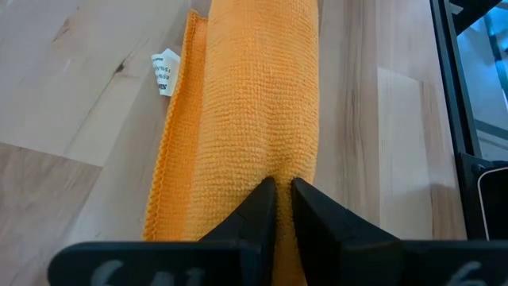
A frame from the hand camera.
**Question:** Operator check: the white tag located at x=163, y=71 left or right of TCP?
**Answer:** left

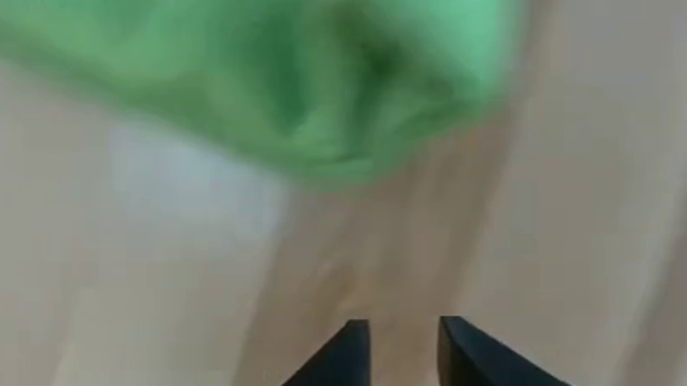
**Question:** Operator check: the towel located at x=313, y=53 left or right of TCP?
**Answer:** left

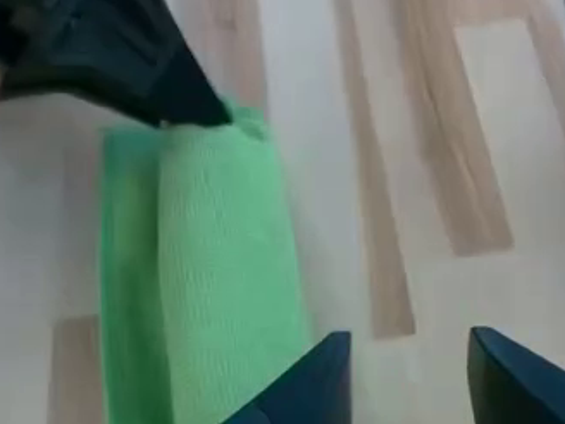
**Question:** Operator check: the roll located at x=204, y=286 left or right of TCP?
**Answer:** left

